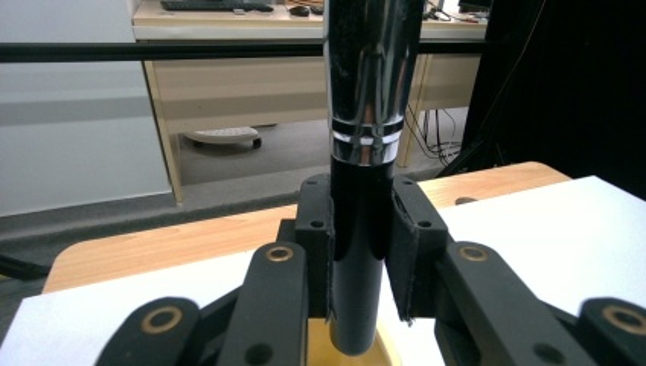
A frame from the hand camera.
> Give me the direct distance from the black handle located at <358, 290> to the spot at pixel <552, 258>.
about 1.3 ft
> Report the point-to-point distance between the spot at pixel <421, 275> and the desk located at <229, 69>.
about 4.3 ft
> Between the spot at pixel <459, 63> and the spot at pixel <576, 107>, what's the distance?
about 1.8 ft
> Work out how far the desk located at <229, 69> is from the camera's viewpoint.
about 4.1 ft
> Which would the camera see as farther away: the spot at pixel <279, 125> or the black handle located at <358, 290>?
the spot at pixel <279, 125>
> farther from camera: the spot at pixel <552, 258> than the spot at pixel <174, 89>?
no
